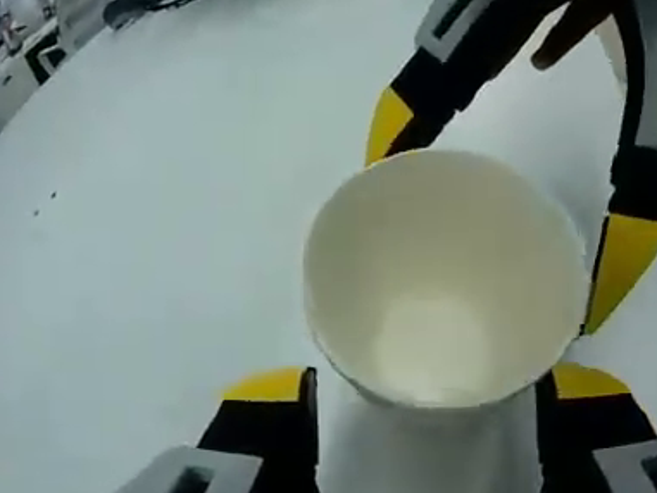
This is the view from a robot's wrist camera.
[request] Camera distance of point (371, 492)?
[reply] approx. 15.3 centimetres
[request] Which lies at a shorter distance from the camera: point (166, 190) or point (406, 462)?
[reply] point (406, 462)
[request] I'm checking: point (631, 223) further than 5.8 centimetres from the camera? Answer yes or no.
[reply] yes
[request] camera to point (214, 157) distance pls
[reply] approx. 30.7 centimetres
